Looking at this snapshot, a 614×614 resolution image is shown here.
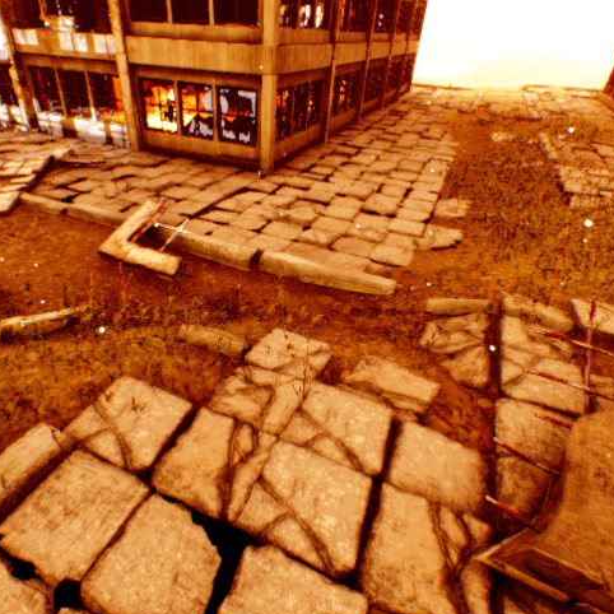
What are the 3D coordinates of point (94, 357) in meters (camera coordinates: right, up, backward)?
(-2.36, -0.56, -4.34)

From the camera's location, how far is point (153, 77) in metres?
12.3

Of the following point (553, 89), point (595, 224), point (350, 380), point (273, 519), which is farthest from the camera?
point (553, 89)

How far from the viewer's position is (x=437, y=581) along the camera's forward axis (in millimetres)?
2755

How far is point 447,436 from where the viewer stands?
4.01 m

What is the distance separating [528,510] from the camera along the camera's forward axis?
10.7 feet

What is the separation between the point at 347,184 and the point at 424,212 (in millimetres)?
2669

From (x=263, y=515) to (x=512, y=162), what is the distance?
569 inches

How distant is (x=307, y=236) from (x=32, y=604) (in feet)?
24.4

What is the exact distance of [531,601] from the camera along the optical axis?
8.99 ft

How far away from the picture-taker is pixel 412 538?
2.98 m

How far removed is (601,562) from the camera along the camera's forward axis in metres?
2.58

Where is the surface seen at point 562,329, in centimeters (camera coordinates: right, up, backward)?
(326, -29, -555)

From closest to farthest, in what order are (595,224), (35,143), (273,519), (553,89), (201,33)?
(273,519)
(595,224)
(201,33)
(35,143)
(553,89)

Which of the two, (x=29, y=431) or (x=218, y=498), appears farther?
(x=29, y=431)

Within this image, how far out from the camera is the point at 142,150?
13.7 m

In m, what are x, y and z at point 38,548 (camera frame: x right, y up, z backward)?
(-1.80, -1.61, -2.59)

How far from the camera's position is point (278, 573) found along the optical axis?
2656mm

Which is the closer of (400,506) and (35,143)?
(400,506)

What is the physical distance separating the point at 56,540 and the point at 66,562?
0.58ft

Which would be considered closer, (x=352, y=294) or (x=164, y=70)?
(x=352, y=294)

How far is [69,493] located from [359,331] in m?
4.22

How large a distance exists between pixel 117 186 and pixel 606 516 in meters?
11.3
